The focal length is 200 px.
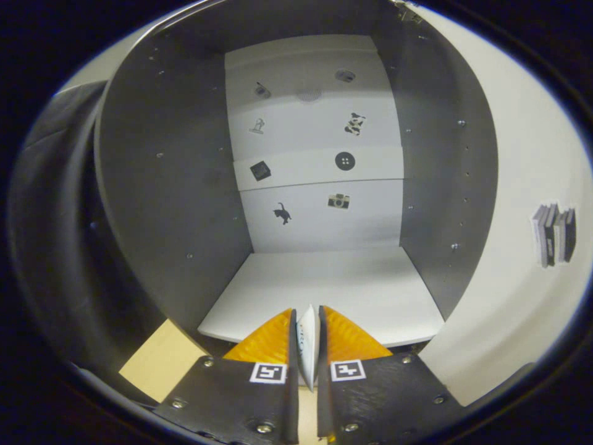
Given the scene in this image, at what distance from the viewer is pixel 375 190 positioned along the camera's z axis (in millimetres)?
382

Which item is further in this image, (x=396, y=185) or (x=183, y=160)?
(x=396, y=185)

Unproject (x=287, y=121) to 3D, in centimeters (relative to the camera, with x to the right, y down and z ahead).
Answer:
(-2.1, -23.7, 36.6)

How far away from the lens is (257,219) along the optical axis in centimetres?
44.9

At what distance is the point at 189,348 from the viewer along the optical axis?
1.452 feet

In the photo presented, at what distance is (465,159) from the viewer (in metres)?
0.14

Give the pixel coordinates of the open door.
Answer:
(525, 185)

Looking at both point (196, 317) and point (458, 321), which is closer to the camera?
point (458, 321)

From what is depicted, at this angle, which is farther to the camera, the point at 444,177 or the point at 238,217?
the point at 238,217

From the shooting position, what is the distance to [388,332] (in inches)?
7.60

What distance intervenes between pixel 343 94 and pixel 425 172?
0.25 m

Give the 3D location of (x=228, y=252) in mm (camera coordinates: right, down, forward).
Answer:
(-127, 63, 362)

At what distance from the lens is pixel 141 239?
174mm

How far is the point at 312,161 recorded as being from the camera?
387 millimetres

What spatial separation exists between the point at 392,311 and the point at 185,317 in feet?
0.92

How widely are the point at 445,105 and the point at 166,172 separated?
35.4cm

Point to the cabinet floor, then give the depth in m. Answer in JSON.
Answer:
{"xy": [333, 284], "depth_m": 0.308}

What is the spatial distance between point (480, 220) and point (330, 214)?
304 mm

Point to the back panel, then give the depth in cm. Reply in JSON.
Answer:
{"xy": [315, 135], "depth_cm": 36.8}

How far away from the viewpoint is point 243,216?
1.437 ft
